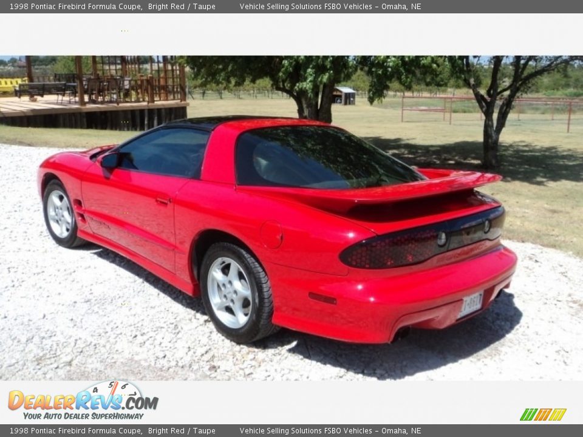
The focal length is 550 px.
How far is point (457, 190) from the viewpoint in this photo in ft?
11.6

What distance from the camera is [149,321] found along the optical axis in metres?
4.09

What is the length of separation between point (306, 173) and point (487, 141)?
1028 centimetres

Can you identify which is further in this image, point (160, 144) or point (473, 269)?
point (160, 144)

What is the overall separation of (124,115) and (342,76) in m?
13.5

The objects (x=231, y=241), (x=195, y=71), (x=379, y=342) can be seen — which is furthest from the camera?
(x=195, y=71)

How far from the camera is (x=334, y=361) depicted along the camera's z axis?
361cm

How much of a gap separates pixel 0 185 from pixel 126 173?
4704 mm

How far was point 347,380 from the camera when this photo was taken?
11.1 ft

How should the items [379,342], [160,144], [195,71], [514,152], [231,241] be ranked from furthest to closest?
[514,152] > [195,71] > [160,144] > [231,241] > [379,342]

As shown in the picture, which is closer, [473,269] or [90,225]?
[473,269]

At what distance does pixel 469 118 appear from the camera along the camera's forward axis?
33625mm

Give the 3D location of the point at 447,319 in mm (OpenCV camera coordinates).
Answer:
(937, 609, 3332)

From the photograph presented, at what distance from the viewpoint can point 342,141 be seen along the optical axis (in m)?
4.33

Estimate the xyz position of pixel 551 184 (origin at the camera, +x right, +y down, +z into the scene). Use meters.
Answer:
(5.11, -0.66, 10.90)

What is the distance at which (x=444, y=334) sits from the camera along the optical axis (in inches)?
157

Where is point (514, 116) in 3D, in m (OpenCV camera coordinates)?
(14.38, -6.57, 35.78)

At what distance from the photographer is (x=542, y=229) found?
272 inches

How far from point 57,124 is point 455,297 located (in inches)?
764

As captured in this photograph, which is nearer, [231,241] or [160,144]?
[231,241]

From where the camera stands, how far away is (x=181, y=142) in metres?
4.38

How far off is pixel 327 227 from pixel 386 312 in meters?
0.57

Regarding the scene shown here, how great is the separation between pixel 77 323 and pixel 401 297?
93.7 inches
